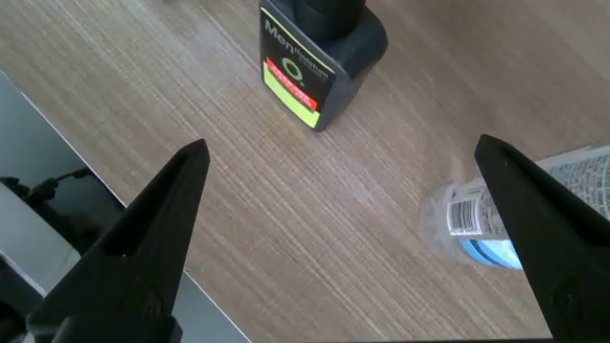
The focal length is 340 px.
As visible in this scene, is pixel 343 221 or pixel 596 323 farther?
pixel 343 221

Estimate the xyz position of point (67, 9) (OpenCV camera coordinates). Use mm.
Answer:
(-170, -116, 246)

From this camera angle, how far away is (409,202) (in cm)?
26.3

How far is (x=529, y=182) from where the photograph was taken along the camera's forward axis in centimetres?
9.2

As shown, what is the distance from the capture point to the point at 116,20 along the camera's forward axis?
249mm

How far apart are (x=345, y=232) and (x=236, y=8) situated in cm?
19.1

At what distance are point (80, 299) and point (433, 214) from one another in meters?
0.226

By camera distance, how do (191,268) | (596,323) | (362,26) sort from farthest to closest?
(191,268)
(362,26)
(596,323)

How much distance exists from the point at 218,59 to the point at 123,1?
0.078 meters

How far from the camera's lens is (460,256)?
9.26 inches

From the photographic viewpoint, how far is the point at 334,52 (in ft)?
0.545

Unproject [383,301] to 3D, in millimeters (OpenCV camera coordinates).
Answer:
(58, 95, 249)

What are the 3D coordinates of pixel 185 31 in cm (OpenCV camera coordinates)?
(-8.9, -10.5, 25.6)

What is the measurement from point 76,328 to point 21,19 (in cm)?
27.6

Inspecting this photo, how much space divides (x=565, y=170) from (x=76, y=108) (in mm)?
302

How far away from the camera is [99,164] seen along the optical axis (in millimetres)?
237

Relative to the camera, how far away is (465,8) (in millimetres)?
283

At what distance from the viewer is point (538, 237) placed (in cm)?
8.7

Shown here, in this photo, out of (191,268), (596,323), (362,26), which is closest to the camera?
(596,323)

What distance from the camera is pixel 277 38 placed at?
0.186 m

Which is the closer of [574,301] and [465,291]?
[574,301]

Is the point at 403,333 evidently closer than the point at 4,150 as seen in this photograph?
Yes

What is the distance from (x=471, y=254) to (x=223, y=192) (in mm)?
172
